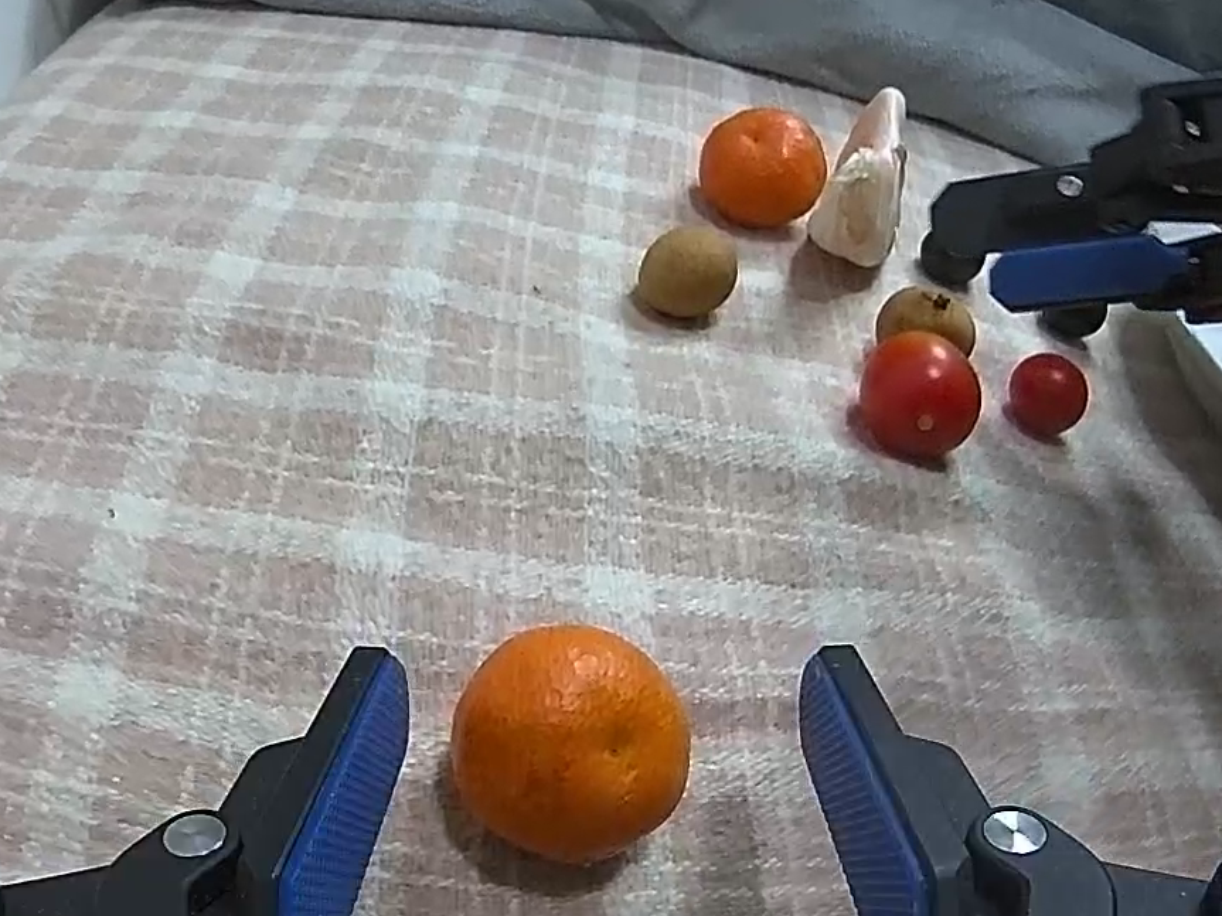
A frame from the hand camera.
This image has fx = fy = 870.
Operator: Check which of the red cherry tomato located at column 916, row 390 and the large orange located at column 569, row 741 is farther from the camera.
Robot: the red cherry tomato
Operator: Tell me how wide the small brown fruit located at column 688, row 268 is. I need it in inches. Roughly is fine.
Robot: 1 in
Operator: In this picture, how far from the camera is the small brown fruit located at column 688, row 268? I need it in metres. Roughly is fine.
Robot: 0.22 m
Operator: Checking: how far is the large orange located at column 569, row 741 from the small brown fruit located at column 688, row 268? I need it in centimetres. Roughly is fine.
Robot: 14 cm
